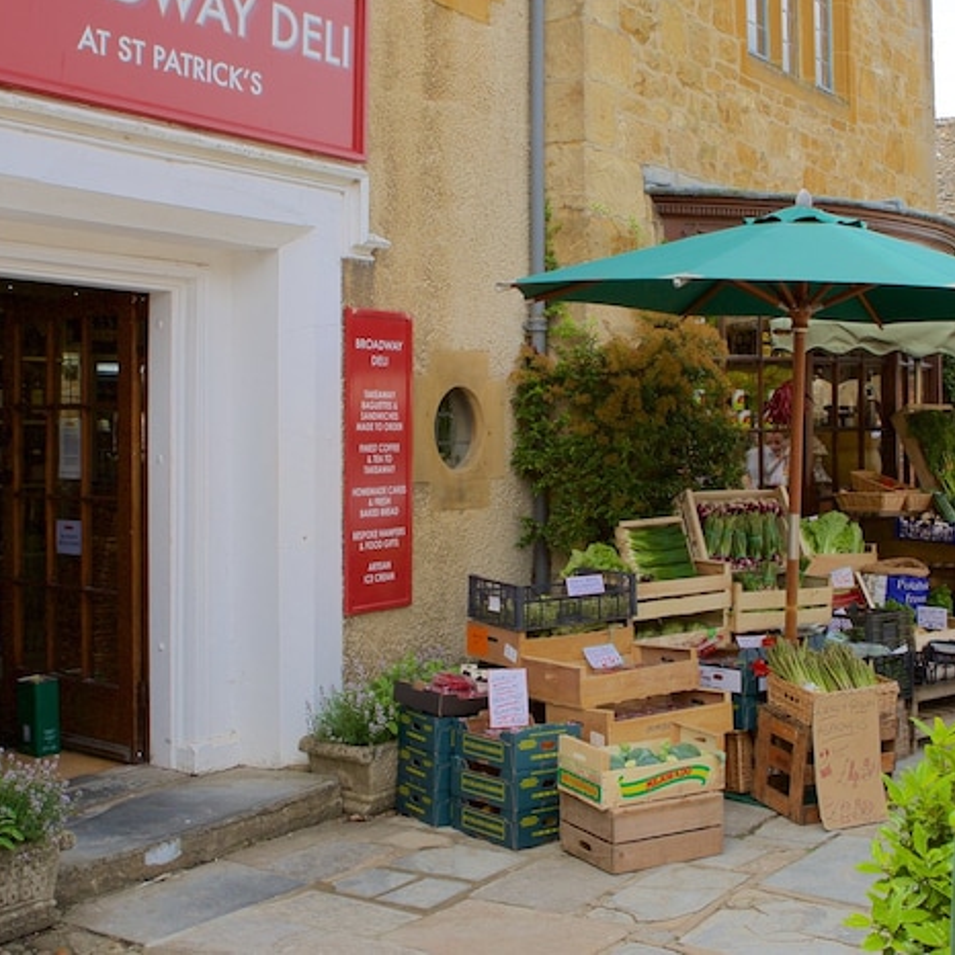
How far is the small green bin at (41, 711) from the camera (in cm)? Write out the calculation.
Edge pixels: (37, 674), (40, 758)
Actual size ≈ 40.9 cm
Apparent size = sqrt((40 - 37)^2 + (758 - 674)^2) = 84 px
Focal length ≈ 1430 px
Distance = focal length * actual size / apparent size = 1430 * 40.9 / 84 = 696.3 cm
